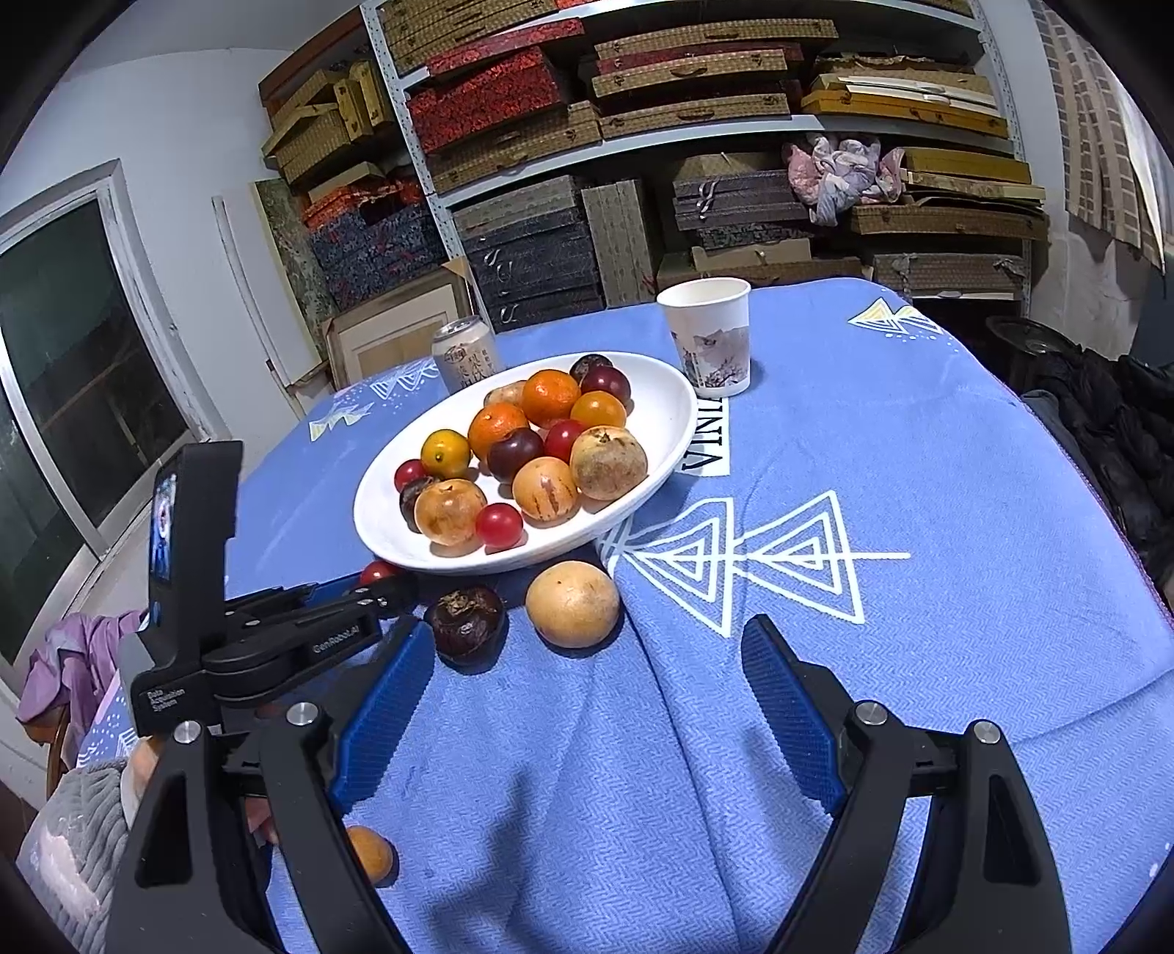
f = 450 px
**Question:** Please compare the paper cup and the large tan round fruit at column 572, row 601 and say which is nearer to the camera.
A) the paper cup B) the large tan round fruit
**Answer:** B) the large tan round fruit

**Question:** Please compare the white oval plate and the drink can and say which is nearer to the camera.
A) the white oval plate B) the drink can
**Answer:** A) the white oval plate

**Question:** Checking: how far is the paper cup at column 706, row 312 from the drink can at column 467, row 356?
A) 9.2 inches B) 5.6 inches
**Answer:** A) 9.2 inches

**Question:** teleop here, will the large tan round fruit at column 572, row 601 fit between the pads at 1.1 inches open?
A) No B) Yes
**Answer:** A) No

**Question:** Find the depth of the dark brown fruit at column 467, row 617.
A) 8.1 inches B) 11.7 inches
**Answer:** A) 8.1 inches

